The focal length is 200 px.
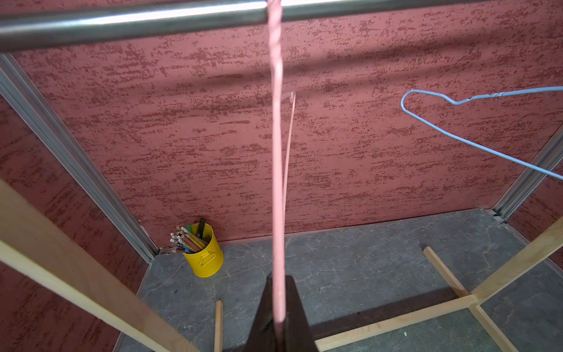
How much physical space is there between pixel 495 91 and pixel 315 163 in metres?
0.416

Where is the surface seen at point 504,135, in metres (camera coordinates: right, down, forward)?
(0.582, -0.095, 0.508)

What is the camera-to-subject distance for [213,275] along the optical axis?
56.8 cm

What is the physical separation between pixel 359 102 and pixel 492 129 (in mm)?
373

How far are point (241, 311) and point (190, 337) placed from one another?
12.2 cm

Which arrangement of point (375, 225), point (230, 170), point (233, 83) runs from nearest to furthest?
point (233, 83) < point (230, 170) < point (375, 225)

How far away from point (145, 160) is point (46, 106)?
0.180 metres

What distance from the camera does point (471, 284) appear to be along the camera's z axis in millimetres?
504

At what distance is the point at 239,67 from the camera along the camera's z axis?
36.2 cm

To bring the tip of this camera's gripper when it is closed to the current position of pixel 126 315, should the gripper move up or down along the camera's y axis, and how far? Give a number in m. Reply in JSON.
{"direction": "down", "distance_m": 0.068}

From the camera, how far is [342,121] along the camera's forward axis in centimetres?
44.2

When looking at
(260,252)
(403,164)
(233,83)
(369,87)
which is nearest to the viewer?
(233,83)

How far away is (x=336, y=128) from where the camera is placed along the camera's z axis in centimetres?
45.0

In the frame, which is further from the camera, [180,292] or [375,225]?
[375,225]

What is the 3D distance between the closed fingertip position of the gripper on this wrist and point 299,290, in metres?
0.492

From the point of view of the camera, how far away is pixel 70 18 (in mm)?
66

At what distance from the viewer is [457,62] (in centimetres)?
38.8

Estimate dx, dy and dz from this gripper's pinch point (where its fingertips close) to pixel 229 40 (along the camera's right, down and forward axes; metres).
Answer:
(-0.085, -0.265, 0.241)

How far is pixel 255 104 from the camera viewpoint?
0.404 m

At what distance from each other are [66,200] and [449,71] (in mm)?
833

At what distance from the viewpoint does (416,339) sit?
43.1 cm

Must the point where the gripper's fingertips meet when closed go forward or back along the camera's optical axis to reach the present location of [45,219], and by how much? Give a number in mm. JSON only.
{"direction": "forward", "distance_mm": 31}

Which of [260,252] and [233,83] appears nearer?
[233,83]

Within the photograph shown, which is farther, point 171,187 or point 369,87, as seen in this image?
point 171,187

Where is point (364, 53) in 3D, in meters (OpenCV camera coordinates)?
(0.156, -0.209, 0.364)

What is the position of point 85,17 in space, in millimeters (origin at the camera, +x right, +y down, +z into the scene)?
(-65, -49, 66)

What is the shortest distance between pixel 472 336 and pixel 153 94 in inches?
32.18
